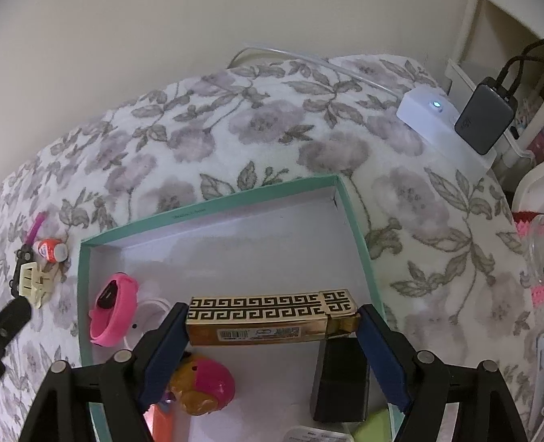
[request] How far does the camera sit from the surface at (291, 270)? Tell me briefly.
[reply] It's roughly 175mm from the lens.
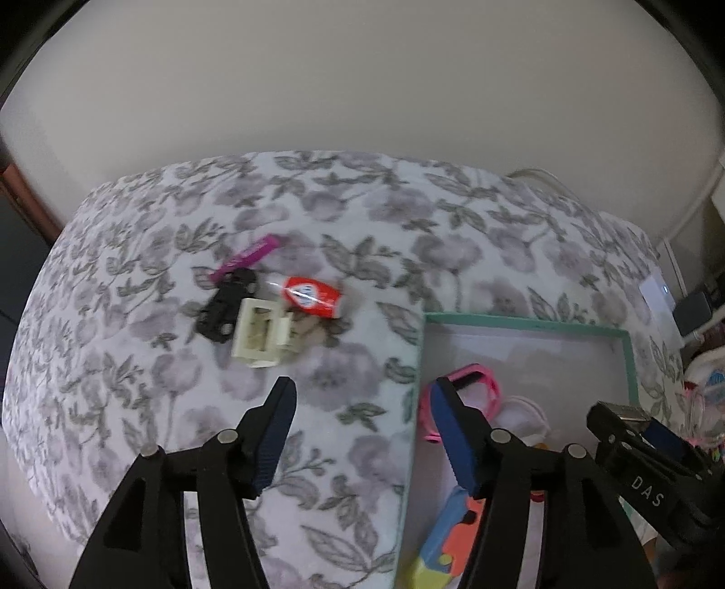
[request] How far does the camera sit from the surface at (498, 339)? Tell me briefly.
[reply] It's roughly 216mm from the lens.
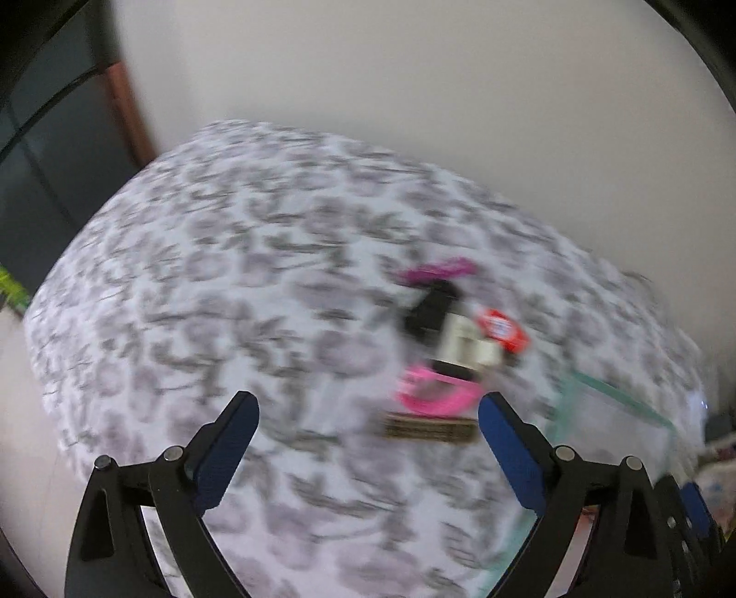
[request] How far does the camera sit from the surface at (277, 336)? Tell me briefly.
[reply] It's roughly 264mm from the lens.
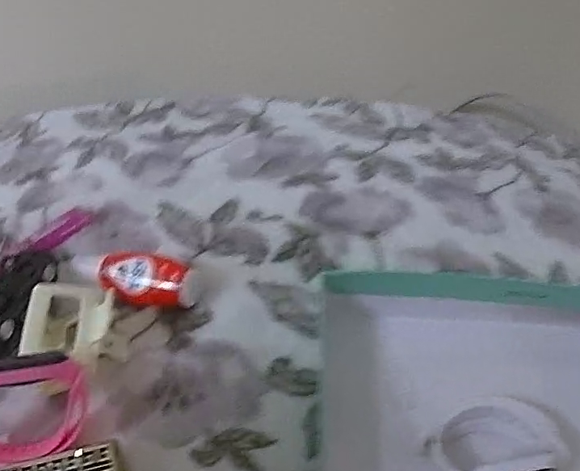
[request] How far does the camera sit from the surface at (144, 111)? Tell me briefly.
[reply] It's roughly 423mm from the lens.
